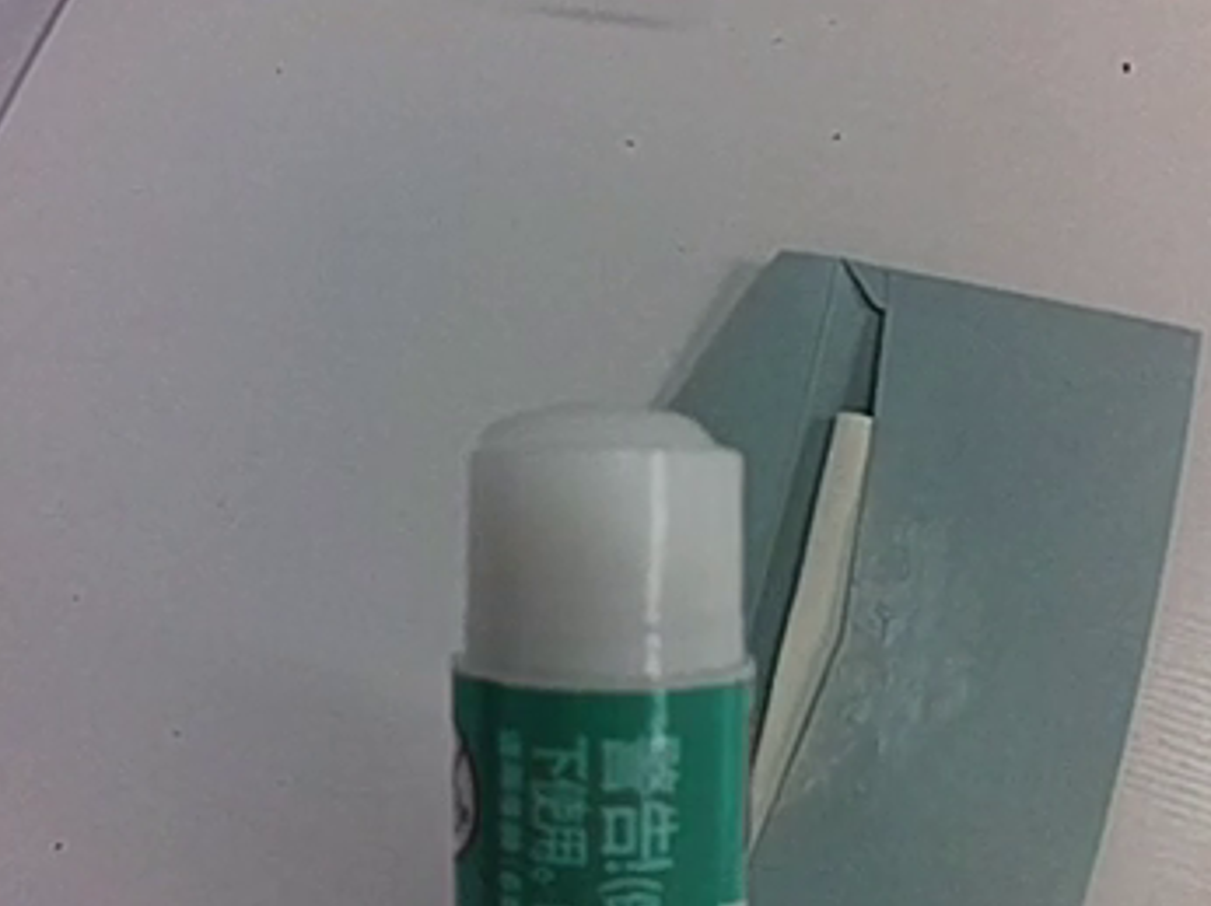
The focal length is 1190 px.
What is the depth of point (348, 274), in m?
0.410
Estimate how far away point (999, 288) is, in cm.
33.7
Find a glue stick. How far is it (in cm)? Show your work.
Pixel: (603, 687)
Edges: (456, 864), (743, 864)
Apparent span = 743 - 456 = 287 px
Real span: about 1.8 cm
Depth = focal length * real span / apparent span = 1190 * 1.8 / 287 = 7.5 cm
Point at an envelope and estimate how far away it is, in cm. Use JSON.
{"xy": [929, 844], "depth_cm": 29.8}
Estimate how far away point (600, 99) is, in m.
0.399
